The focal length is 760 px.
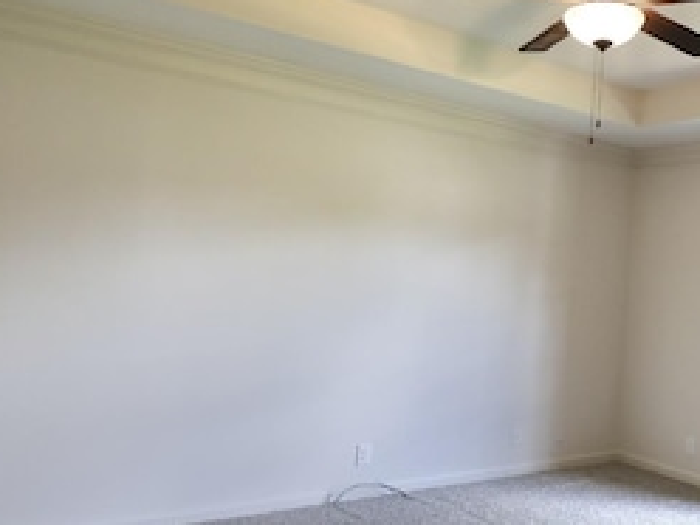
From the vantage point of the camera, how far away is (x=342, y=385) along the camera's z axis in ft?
14.6

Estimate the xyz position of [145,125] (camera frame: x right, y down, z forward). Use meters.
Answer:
(-0.91, -0.65, 3.97)

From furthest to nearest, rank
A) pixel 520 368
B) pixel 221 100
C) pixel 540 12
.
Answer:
pixel 520 368
pixel 221 100
pixel 540 12

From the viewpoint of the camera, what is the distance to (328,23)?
11.9 ft

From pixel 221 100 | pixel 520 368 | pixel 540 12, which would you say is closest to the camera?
pixel 540 12

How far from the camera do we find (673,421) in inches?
193

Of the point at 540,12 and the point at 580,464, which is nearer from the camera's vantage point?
the point at 540,12

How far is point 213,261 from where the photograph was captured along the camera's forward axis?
4.13 meters

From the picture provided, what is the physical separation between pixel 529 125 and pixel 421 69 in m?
1.28

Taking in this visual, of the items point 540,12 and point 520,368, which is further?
point 520,368

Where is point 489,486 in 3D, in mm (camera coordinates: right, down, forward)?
(892, 1399, 4661)

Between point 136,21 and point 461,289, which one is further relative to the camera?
point 461,289

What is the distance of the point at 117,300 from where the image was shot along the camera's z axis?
394 centimetres

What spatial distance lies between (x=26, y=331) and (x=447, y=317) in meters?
2.18

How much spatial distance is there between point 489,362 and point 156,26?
2.70m

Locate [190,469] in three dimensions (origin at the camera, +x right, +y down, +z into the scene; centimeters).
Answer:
(-72, 103, 410)

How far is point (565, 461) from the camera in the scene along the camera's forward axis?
5.15m

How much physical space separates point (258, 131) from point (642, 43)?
2.05 meters

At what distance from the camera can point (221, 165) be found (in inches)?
162

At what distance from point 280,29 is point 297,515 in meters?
2.45

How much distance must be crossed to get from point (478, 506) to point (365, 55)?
8.30ft

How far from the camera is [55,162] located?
150 inches

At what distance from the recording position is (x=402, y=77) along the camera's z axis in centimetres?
410
